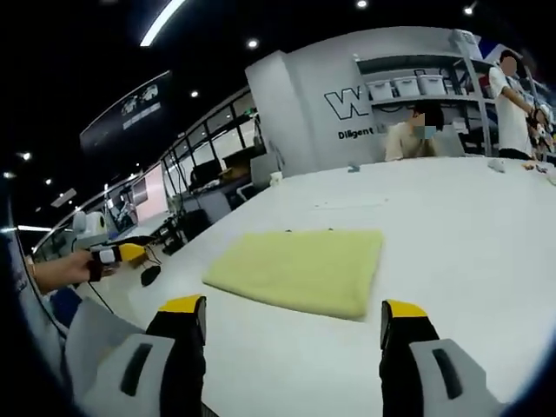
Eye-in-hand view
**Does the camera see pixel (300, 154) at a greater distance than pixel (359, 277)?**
yes

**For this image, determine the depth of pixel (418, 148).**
102.3 centimetres

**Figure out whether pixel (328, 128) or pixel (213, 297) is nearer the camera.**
pixel (213, 297)

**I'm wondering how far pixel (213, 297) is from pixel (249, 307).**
10.1 centimetres

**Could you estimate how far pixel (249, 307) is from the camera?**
29.1 centimetres

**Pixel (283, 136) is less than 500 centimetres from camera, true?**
yes

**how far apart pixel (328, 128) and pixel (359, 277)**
270.1 centimetres

